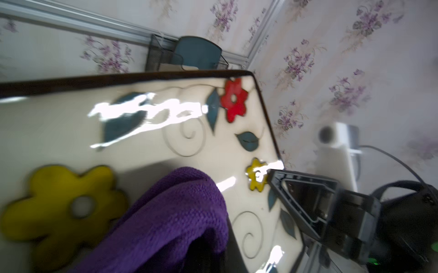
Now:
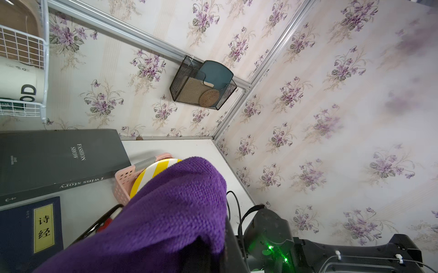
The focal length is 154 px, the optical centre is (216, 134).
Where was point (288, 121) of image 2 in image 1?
[297, 98]
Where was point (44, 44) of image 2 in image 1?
out of view
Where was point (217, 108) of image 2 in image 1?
hidden
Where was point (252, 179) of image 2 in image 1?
hidden
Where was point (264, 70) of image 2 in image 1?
[263, 37]
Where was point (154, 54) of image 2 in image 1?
[110, 40]
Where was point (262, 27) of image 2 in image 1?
out of view
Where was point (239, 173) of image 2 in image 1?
hidden
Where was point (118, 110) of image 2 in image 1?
hidden
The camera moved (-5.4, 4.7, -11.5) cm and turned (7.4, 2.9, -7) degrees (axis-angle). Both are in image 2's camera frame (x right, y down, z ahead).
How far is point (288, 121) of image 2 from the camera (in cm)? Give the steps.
In image 1: (297, 98)
Lens distortion: small
Corrected for the turn = (297, 98) rotated by (-7.4, -2.9, 7) degrees = (288, 128)
Parallax in y = 128 - 121 = 7 px, too small to triangulate
Depth ~ 79.3 cm
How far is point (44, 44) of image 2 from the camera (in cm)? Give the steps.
In image 1: out of view, so can't triangulate
Depth ~ 28.0 cm
